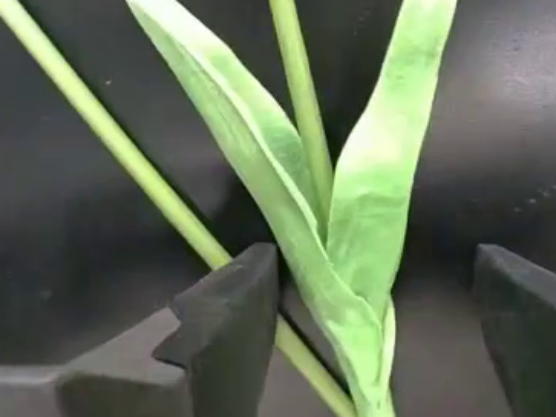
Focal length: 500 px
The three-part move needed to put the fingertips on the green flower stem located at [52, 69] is six centimetres left, four centimetres up and zero centimetres back.
